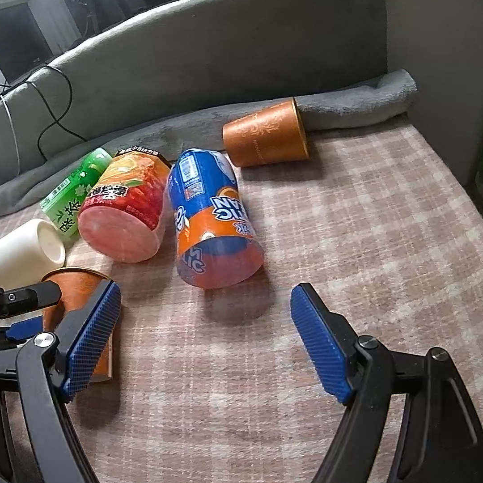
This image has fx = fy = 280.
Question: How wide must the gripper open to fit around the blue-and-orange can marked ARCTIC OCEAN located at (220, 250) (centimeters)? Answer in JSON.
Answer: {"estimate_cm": 5.5}

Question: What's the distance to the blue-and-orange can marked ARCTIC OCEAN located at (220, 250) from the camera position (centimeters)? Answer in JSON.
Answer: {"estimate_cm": 18.7}

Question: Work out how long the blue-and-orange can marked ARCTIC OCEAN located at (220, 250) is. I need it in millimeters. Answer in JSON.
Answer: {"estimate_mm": 122}

